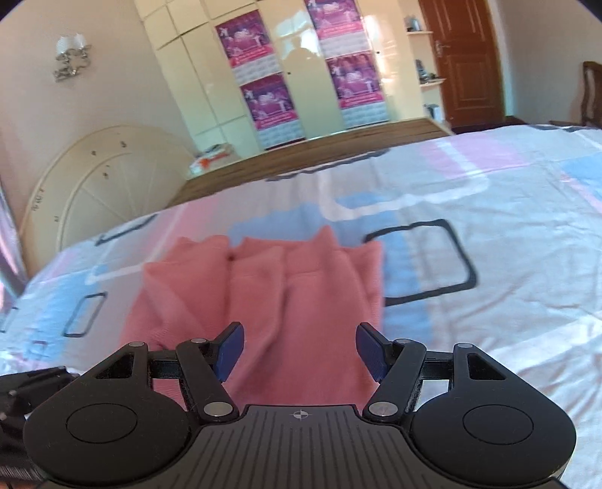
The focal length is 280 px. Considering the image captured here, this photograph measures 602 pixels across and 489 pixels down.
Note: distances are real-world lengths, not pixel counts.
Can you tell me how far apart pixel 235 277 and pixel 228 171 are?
1890 millimetres

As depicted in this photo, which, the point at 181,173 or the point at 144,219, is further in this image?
the point at 181,173

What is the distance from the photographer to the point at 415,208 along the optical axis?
1.094 feet

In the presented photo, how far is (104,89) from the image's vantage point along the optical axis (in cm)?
130.3

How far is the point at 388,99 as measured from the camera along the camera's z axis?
6.825 feet

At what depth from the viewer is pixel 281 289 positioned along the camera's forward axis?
0.896 ft

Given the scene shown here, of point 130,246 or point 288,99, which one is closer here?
point 130,246

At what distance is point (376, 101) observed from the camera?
2.107 metres

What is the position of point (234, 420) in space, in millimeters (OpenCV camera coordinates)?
(-15, 35, 53)

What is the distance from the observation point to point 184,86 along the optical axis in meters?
2.065

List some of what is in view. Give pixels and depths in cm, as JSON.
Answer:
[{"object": "brown door", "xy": [467, 64], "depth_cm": 206.3}, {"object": "patterned bedsheet", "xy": [508, 263], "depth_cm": 22.3}]

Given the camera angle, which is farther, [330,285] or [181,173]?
[181,173]

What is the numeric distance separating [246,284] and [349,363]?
0.130 m

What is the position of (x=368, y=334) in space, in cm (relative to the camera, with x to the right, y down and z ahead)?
(2.7, 3.1, 11.2)

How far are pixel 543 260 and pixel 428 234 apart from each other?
136 millimetres

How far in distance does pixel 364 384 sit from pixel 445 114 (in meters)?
3.211

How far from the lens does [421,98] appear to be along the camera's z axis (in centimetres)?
204.3

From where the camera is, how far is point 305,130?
232.5cm
